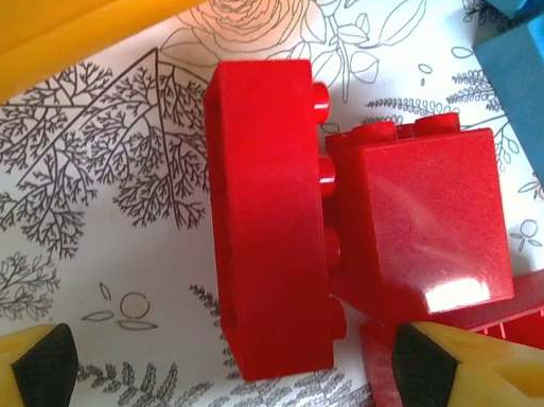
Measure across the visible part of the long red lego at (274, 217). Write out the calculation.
True span: about 6.2 cm
Edges: (263, 61), (286, 374)
Span in the image = sqrt((286 - 263)^2 + (374 - 61)^2) = 314 px
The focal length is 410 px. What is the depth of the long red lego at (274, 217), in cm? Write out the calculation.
Depth = focal length * true span / span in the image = 410 * 6.2 / 314 = 8.1 cm
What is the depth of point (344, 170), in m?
0.09
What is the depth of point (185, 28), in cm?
11.0
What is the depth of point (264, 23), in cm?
11.3
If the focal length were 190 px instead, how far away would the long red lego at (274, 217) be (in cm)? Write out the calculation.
Depth = focal length * true span / span in the image = 190 * 6.2 / 314 = 3.8 cm
